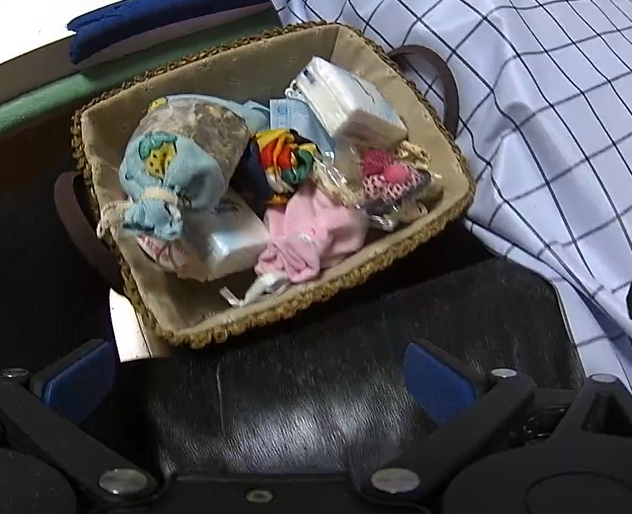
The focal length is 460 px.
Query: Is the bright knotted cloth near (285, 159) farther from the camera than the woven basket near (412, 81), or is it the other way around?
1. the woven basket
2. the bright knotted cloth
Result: 1.
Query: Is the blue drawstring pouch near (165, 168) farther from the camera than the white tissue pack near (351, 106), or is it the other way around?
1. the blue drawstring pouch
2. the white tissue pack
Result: 2.
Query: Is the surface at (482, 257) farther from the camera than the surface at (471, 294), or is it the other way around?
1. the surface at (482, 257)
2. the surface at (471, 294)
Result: 1.
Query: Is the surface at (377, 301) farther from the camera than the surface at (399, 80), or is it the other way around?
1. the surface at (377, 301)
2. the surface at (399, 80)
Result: 2.
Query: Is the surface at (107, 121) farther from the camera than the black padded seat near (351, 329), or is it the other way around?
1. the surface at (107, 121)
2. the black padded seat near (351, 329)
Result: 1.
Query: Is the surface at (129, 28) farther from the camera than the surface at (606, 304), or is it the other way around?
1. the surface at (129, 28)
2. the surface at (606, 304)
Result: 1.
